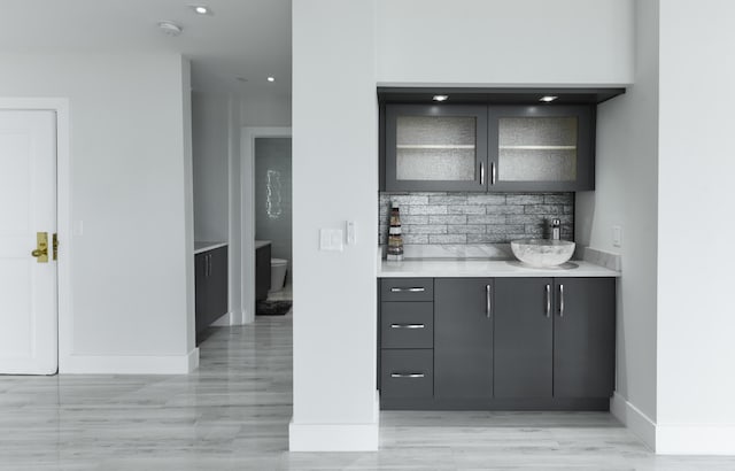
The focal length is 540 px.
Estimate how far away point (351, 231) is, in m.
2.789
